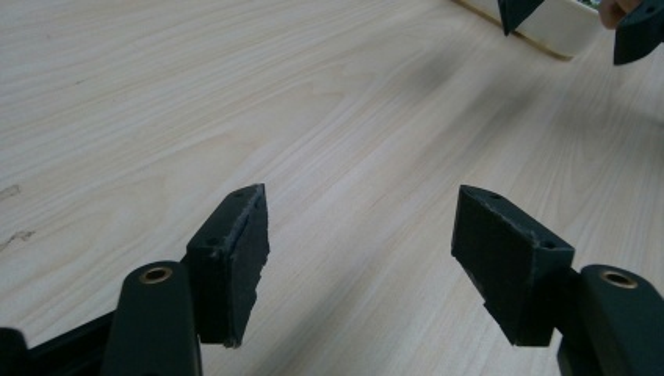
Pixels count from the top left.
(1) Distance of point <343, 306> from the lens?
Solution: The camera is 155 millimetres from point <343, 306>.
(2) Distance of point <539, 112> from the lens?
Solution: The camera is 283 millimetres from point <539, 112>.
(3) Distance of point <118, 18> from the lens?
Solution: The camera is 250 millimetres from point <118, 18>.
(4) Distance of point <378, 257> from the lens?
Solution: The camera is 173 millimetres from point <378, 257>.
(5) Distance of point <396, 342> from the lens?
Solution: The camera is 150 millimetres from point <396, 342>.
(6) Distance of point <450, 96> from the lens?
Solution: The camera is 271 millimetres from point <450, 96>.
